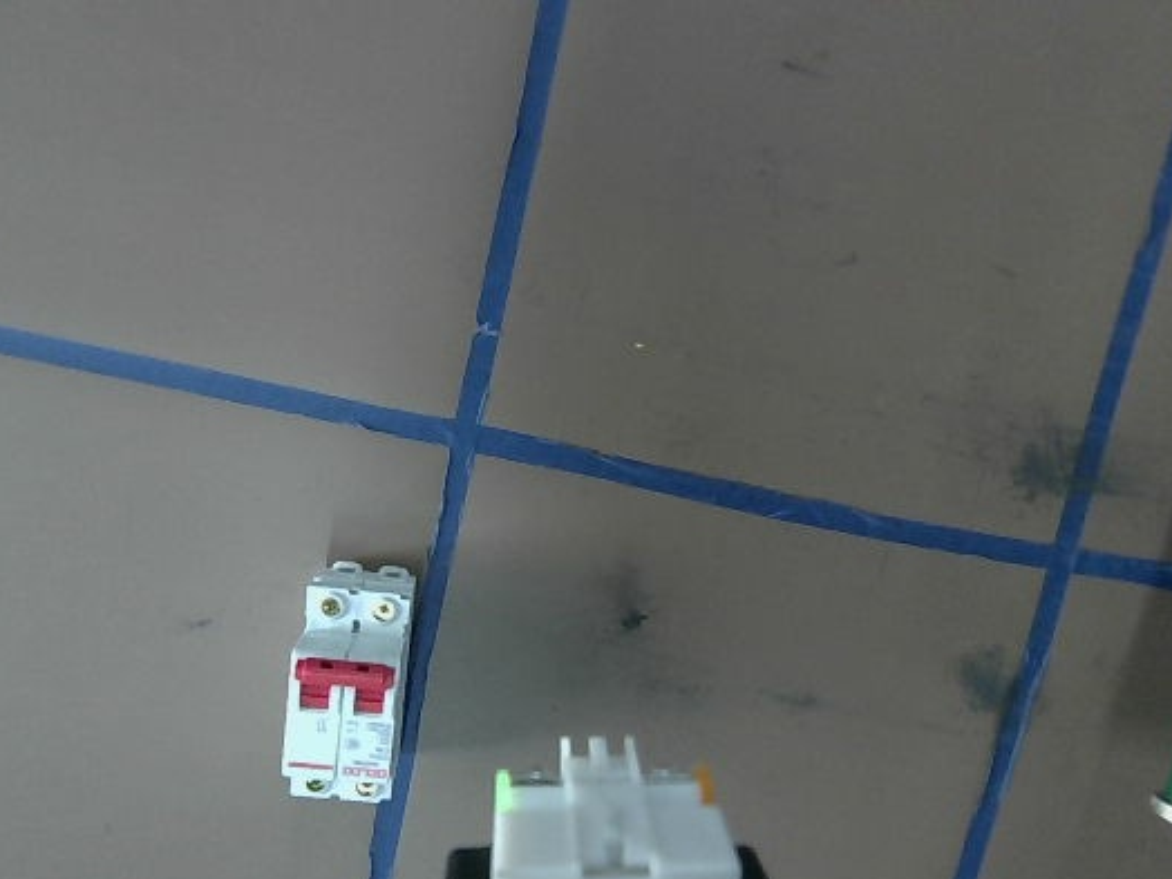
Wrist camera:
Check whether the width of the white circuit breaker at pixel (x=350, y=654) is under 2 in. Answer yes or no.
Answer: yes
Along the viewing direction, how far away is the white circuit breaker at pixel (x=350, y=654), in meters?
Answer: 0.338 m
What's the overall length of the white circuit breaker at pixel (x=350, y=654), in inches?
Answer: 3.3 in
